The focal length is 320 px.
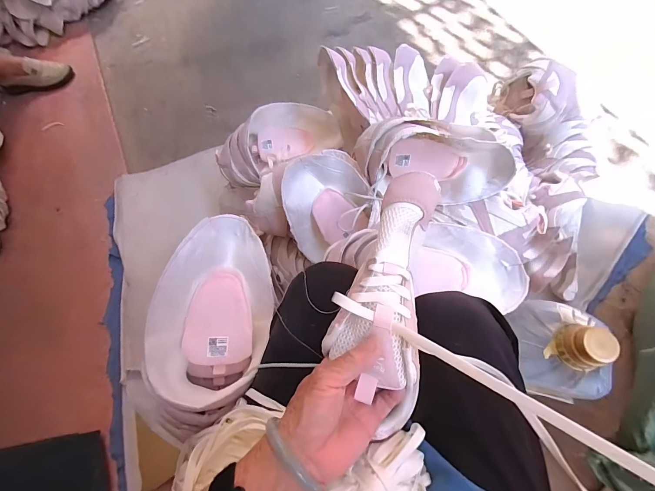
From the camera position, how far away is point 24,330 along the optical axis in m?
0.84

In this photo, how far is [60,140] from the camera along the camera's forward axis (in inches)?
38.34

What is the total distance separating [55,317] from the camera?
2.902 feet

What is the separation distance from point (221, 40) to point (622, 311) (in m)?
1.51

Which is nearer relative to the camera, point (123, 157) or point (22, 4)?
point (123, 157)

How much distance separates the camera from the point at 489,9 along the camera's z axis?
1215 mm

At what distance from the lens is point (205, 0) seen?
1.32 metres

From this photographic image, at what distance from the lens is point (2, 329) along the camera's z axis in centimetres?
81.2

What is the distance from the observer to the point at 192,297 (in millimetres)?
420

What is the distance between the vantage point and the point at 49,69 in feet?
3.53

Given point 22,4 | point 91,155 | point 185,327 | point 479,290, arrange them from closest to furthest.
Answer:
point 185,327 → point 479,290 → point 91,155 → point 22,4

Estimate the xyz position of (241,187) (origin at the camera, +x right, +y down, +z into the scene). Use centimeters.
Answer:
(-19.2, -12.9, 71.7)

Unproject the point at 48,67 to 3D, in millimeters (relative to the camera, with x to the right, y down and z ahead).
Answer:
(-930, -594, 1070)

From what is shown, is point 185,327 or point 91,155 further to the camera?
point 91,155

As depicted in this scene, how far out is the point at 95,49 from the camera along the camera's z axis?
1.18 m

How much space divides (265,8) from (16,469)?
153.2cm

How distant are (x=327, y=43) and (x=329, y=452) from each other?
1258 millimetres

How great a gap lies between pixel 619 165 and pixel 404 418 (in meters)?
1.04

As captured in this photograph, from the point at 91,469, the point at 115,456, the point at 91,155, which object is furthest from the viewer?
the point at 91,155

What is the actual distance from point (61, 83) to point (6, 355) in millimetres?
887

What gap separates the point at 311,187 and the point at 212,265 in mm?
222

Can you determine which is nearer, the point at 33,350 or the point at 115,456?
the point at 115,456

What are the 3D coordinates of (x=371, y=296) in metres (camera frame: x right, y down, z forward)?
(0.039, 0.045, 0.283)
